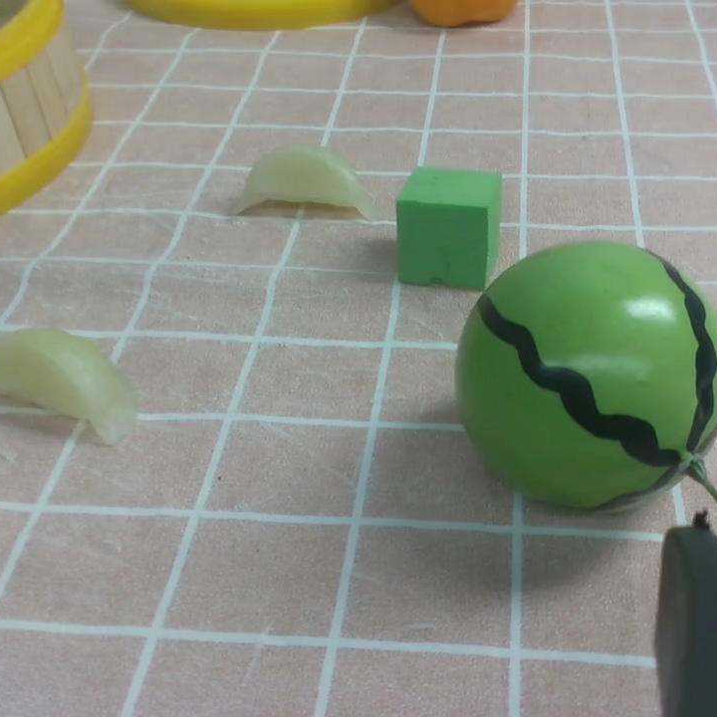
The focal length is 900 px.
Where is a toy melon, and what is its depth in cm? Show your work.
Pixel: (594, 376)
Edges: (590, 510), (651, 253)
Size in pixels = sqrt((651 - 590)^2 + (510 - 253)^2) = 264 px
Real size: about 7.1 cm
Depth = focal length * real size / size in pixels = 900 * 7.1 / 264 = 24.2 cm
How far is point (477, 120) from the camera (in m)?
0.455
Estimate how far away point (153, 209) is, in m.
0.401
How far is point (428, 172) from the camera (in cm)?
35.0
